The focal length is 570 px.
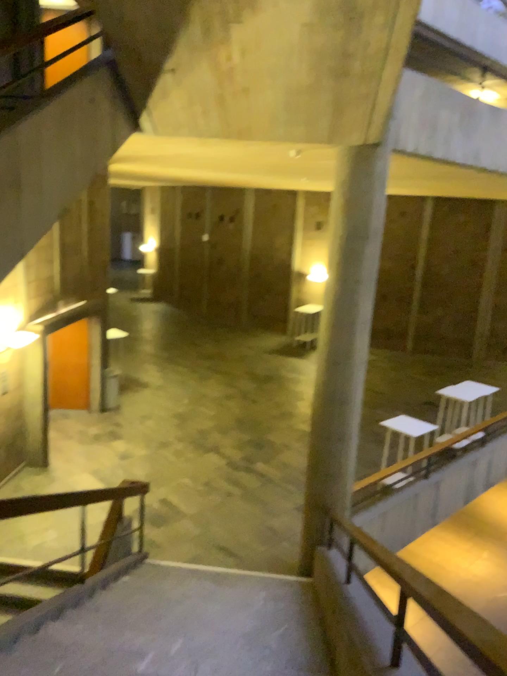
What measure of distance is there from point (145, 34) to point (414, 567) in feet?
13.1

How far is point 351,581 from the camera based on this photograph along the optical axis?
3.57m

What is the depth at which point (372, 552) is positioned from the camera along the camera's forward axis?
8.59 feet

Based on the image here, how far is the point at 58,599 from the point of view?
388 centimetres

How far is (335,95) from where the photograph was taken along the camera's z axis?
468cm

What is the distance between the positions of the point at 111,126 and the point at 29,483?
2934 mm

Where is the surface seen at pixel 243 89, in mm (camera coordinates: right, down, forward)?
(-81, -2043, 4805)

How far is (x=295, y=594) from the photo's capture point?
4.90 m

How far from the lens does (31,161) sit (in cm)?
357

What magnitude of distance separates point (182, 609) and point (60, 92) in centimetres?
385

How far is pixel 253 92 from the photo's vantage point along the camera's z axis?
482cm

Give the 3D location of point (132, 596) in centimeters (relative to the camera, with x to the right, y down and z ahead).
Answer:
(-93, 205, 435)

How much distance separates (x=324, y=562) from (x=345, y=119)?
145 inches

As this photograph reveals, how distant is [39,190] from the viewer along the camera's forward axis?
3.71 m

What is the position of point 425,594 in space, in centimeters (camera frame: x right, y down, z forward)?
(55, 85, 182)

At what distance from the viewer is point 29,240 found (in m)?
3.62
